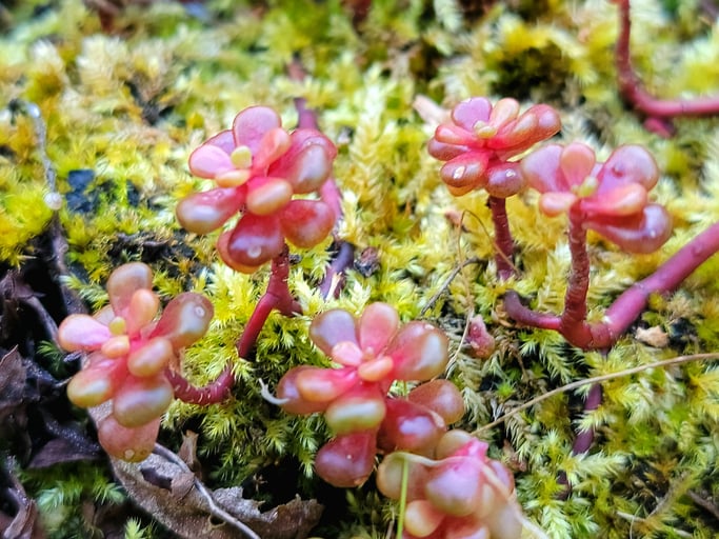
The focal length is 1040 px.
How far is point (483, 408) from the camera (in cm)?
12.4
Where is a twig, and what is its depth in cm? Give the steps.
Location: (447, 283)
Edge pixels: (419, 315), (473, 257)
Apparent size = √((473 - 419)² + (315 - 257)²) = 79 px
Physical size ≈ 1.0 cm
Distance from the camera = focal length × physical size / apparent size = 1040 × 1.0 / 79 = 13.2 cm
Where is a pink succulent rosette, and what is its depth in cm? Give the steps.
Location: (132, 357)
Edge pixels: (111, 454), (151, 271)
Apparent size = √((151 - 111)² + (454 - 271)²) = 187 px
Physical size ≈ 1.9 cm
Distance from the camera = focal length × physical size / apparent size = 1040 × 1.9 / 187 = 10.6 cm
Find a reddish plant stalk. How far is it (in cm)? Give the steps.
Location: (246, 339)
Edge pixels: (191, 403), (288, 254)
Apparent size = √((288 - 191)² + (403 - 254)²) = 178 px
Physical size ≈ 2.0 cm
Distance from the camera = focal length × physical size / apparent size = 1040 × 2.0 / 178 = 11.7 cm
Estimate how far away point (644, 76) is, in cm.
16.2
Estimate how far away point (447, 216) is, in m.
0.139
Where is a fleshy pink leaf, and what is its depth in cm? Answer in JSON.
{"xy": [636, 230], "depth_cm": 10.3}
